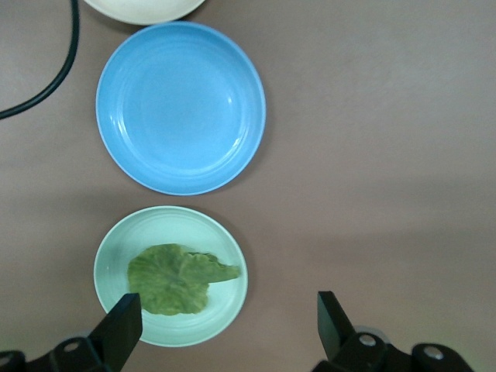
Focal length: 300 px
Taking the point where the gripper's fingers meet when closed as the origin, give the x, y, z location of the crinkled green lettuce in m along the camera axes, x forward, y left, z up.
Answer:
0.235, 0.093, -0.060
